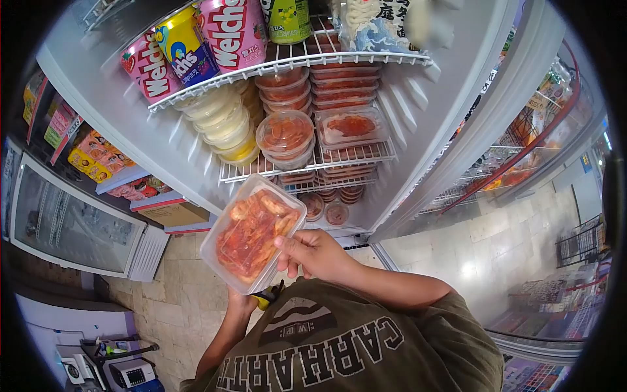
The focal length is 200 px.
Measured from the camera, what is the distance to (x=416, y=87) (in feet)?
0.910

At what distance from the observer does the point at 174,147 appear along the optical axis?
1.020 ft

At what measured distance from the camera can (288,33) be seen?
8.22 inches

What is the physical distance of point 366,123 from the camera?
1.518ft

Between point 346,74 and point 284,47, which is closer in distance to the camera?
point 284,47

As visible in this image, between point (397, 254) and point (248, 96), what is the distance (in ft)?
4.359

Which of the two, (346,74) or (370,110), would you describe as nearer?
(346,74)

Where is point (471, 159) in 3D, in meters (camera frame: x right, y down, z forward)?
(0.226, -0.058, 0.214)

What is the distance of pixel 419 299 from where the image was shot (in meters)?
0.260

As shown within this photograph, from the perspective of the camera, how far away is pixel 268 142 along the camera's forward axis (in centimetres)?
38.7

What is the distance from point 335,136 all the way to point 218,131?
264 millimetres

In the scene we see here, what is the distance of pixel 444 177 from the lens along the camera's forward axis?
276mm

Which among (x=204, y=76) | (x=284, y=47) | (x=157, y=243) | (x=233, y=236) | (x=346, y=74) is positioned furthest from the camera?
(x=157, y=243)

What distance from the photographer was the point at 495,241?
1191 mm

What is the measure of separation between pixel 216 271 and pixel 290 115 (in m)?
0.334

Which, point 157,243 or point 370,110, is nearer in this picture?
point 370,110

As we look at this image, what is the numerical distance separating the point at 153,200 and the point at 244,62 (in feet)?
3.862

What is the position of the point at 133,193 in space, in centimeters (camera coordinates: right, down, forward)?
(-106.6, -3.8, 85.3)

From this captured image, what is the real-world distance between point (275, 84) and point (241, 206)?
9.56 inches

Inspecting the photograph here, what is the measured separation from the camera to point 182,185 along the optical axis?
363mm

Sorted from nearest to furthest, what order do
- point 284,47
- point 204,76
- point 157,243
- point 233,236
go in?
point 204,76 < point 233,236 < point 284,47 < point 157,243

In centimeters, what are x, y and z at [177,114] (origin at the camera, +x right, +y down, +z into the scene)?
(-25.8, -16.6, 29.7)

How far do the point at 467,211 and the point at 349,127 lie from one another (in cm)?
152.0
